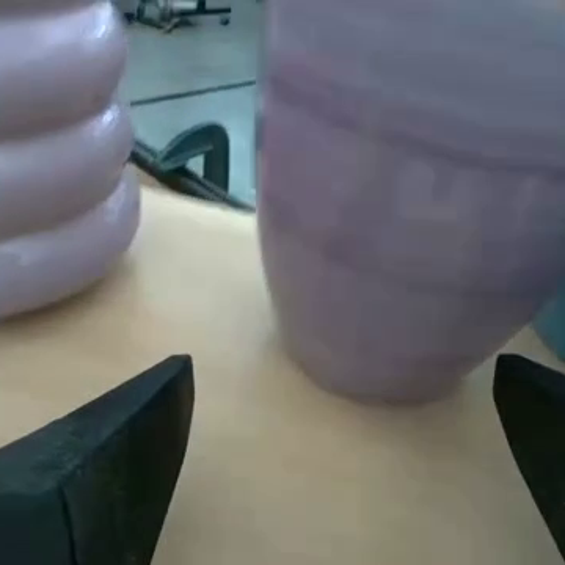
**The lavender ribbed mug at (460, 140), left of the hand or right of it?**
right

